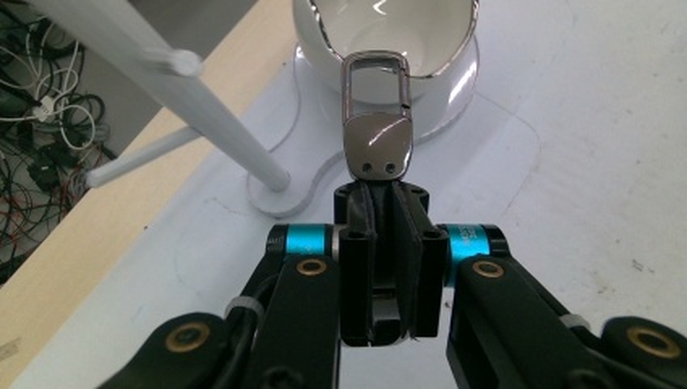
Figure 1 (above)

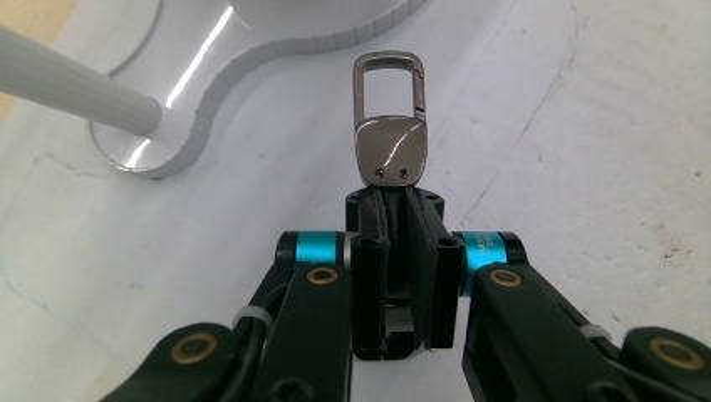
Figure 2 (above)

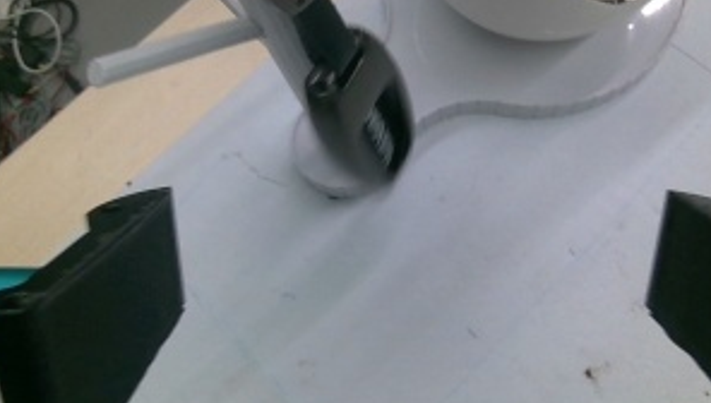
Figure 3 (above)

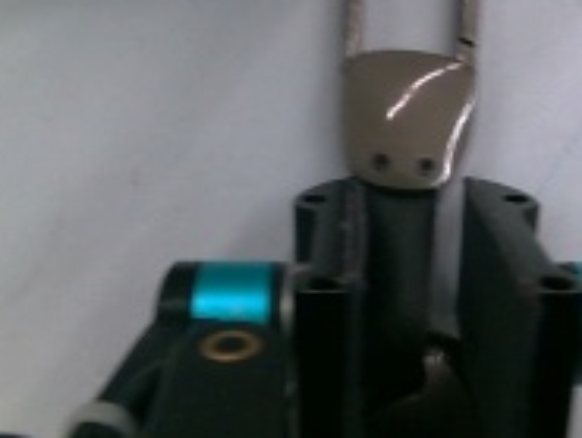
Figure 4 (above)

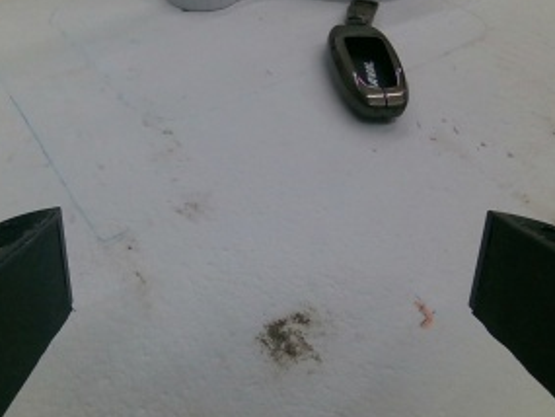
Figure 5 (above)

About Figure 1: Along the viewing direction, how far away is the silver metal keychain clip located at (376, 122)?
0.110m.
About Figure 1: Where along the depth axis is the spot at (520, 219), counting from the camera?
0.279m.
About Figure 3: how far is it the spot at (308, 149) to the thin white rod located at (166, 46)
0.139m.
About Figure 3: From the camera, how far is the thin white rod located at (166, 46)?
0.145m.
